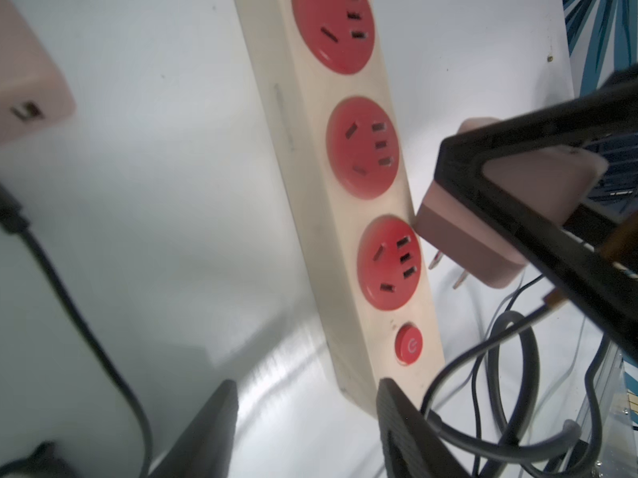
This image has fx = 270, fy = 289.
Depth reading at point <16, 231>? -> 6.3 cm
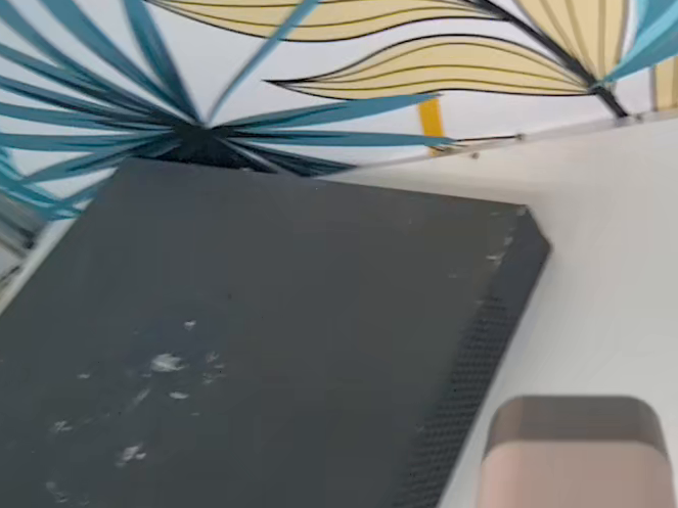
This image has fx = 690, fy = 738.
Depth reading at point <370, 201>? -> 49.0 cm
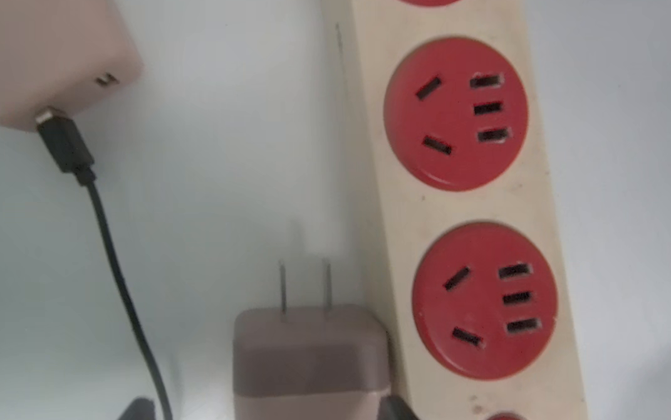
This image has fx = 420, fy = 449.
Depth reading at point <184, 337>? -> 13.0 cm
